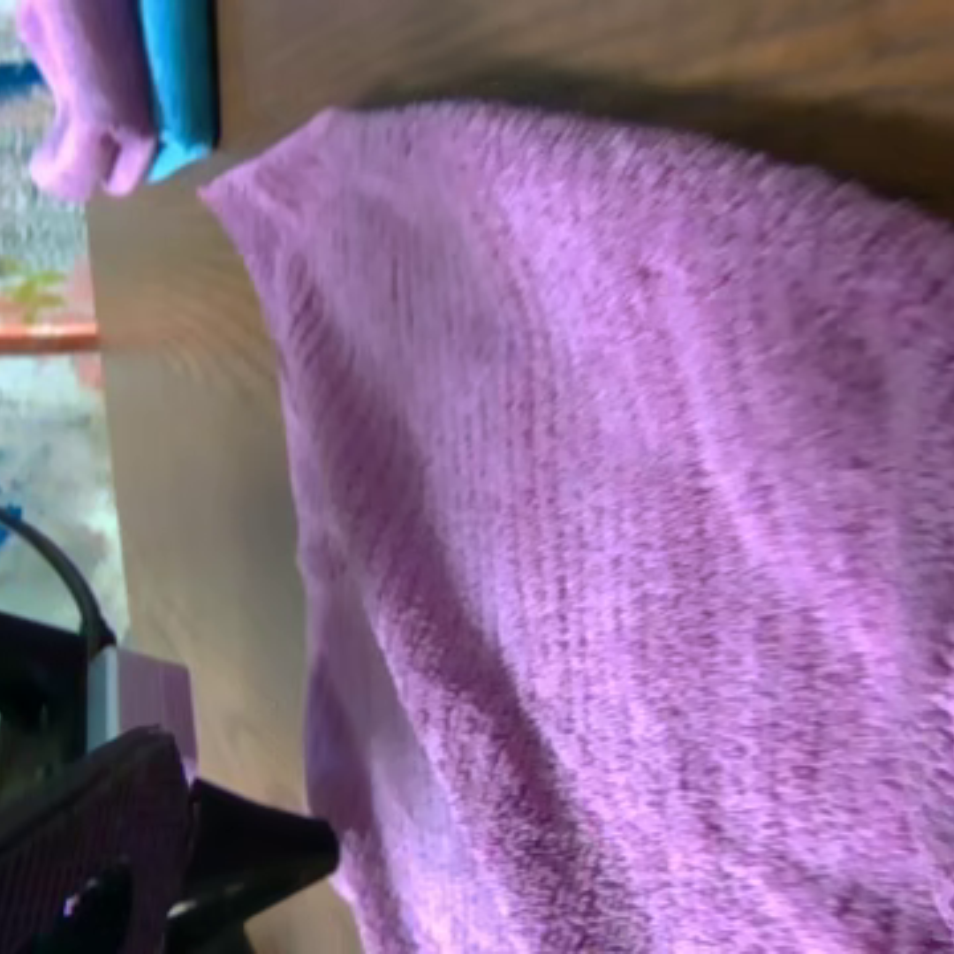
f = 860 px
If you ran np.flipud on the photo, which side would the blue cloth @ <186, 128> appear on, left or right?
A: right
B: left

B

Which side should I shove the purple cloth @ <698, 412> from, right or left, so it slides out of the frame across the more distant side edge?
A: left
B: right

B

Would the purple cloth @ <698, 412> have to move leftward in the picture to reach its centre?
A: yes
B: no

A

